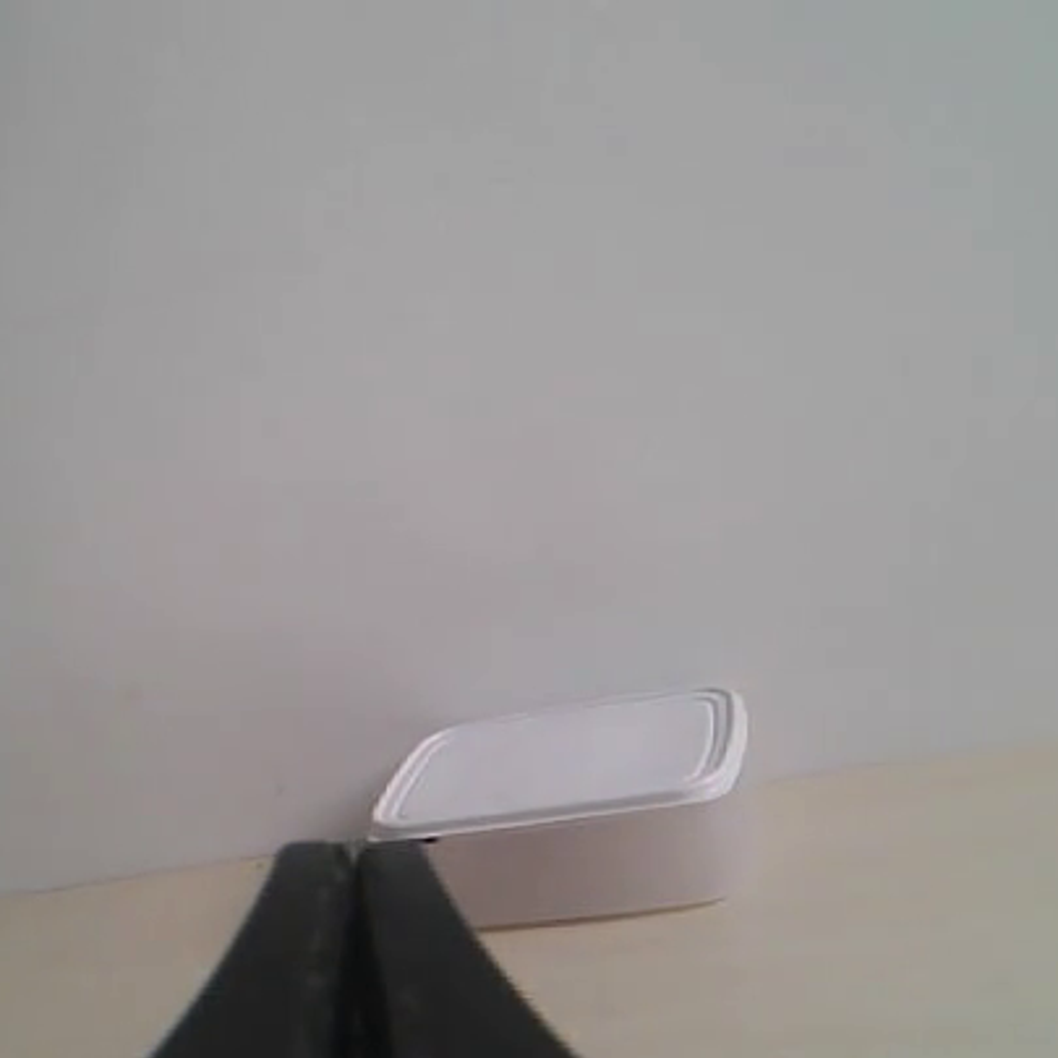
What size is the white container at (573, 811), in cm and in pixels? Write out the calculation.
Actual span: about 18.4 cm
Opposite edges: (371, 830), (730, 795)
Span in the image = sqrt((730 - 371)^2 + (830 - 795)^2) = 361 px
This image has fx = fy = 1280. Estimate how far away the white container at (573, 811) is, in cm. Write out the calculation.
Distance from the camera = focal length * actual span / span in the image = 1280 * 18.4 / 361 = 65.2 cm
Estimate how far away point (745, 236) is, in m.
0.667
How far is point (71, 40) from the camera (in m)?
0.718
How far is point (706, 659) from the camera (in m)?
0.744
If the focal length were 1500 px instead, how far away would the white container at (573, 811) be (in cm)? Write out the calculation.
Distance from the camera = focal length * actual span / span in the image = 1500 * 18.4 / 361 = 76.5 cm
